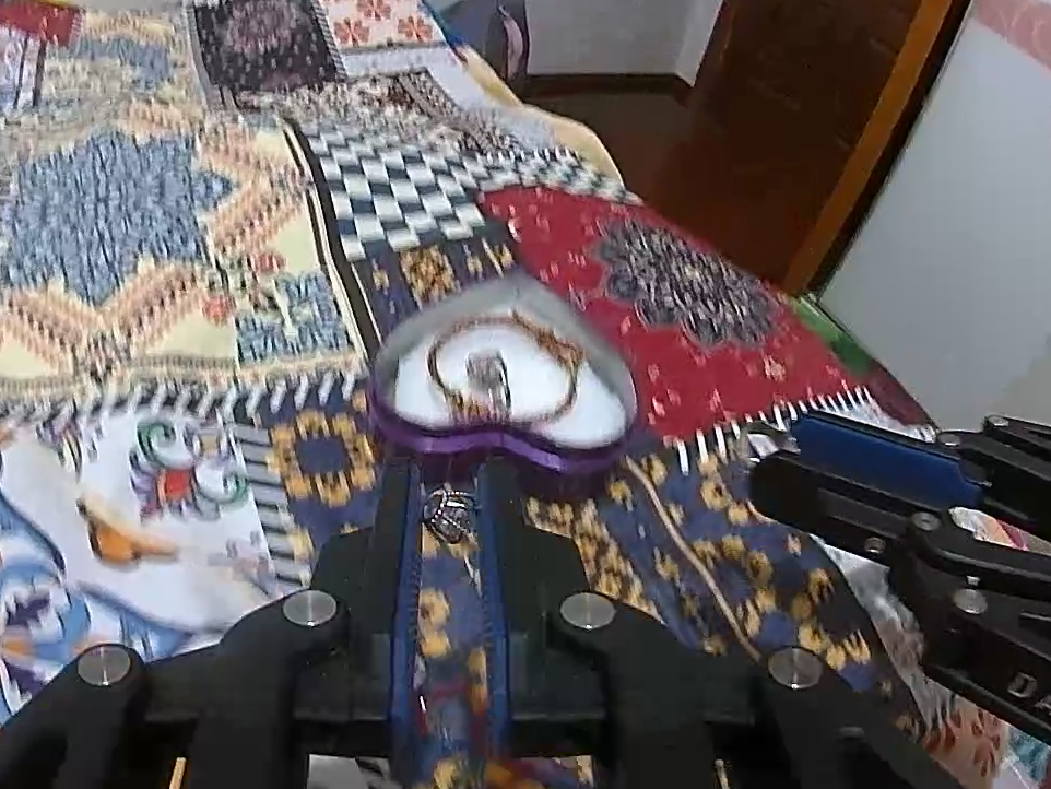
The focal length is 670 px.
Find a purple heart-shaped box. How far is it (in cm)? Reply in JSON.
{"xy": [520, 294], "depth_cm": 29.2}
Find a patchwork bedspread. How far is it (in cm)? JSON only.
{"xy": [66, 284], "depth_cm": 27.1}
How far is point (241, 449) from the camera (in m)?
0.24
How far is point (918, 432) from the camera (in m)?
0.28
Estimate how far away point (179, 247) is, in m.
0.30
